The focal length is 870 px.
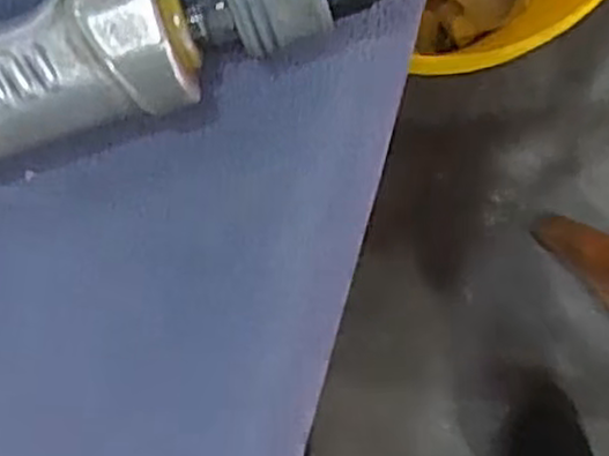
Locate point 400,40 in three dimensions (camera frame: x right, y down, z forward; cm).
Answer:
(3.1, -6.0, 27.7)

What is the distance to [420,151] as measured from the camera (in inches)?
36.18

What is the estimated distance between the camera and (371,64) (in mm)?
272

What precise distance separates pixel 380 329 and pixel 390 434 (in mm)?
133

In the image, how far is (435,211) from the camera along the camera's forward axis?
944 mm

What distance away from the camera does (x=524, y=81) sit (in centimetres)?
93.9

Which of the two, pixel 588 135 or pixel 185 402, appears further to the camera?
pixel 588 135

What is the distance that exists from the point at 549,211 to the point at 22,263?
2.590ft

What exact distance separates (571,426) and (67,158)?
83.4 cm

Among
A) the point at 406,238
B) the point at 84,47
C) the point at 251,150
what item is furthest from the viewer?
the point at 406,238

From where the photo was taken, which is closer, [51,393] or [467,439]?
[51,393]

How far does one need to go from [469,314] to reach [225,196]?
75.0 centimetres

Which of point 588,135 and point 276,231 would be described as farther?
point 588,135

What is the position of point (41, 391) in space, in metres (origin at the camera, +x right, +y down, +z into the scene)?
(-0.085, 0.053, 0.288)

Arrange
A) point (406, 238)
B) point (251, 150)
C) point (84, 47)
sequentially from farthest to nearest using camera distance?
point (406, 238) > point (251, 150) > point (84, 47)

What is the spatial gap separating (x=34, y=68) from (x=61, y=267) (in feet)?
0.23

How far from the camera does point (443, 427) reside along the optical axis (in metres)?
1.02

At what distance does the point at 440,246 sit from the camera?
958mm

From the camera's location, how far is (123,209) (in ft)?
0.90

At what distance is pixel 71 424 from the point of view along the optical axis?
0.29 metres

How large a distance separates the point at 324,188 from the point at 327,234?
0.052ft

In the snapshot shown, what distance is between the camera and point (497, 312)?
99.5 cm

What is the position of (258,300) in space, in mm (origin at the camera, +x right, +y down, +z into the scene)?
(-14, 23, 276)
